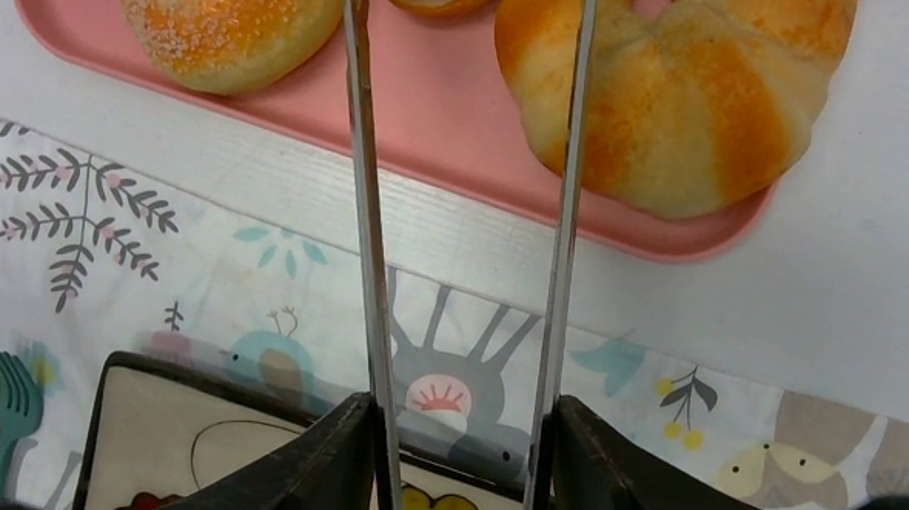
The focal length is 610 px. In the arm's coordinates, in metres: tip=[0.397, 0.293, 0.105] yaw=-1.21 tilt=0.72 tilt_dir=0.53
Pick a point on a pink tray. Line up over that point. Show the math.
Pink tray: pixel (447, 124)
Where the gripper would land: (501, 338)
Offset right in the picture ≈ -0.020 m
Offset up in the picture ≈ 0.082 m
Picture right, in the arm's axes = (cos(yaw), sin(yaw)) = (cos(-1.21), sin(-1.21)) = (0.353, -0.936)
Picture up, in the arm's axes = (-sin(yaw), cos(yaw)) = (0.936, 0.353)
Move = offset right * picture right + offset up * picture up = -0.020 * (0.353, -0.936) + 0.082 * (0.936, 0.353) = (0.070, 0.048) m
Target = tip + move = (0.397, 0.293) + (0.070, 0.048) = (0.467, 0.341) m
Distance to move = sqrt(0.070^2 + 0.048^2) = 0.085 m
Lined up before the move (within 0.02 m)? 0.085 >= 0.02, so no
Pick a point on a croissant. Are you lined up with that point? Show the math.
Croissant: pixel (707, 96)
Where the gripper would land: (501, 338)
Offset right in the picture ≈ 0.064 m
Offset up in the picture ≈ 0.079 m
Picture right, in the arm's axes = (cos(yaw), sin(yaw)) = (cos(-1.21), sin(-1.21)) = (0.353, -0.936)
Picture up, in the arm's axes = (-sin(yaw), cos(yaw)) = (0.936, 0.353)
Move = offset right * picture right + offset up * picture up = 0.064 * (0.353, -0.936) + 0.079 * (0.936, 0.353) = (0.097, -0.032) m
Target = tip + move = (0.397, 0.293) + (0.097, -0.032) = (0.494, 0.261) m
Distance to move = sqrt(0.097^2 + (-0.032)^2) = 0.102 m
Lined up (within 0.02 m)? 0.102 >= 0.02, so no
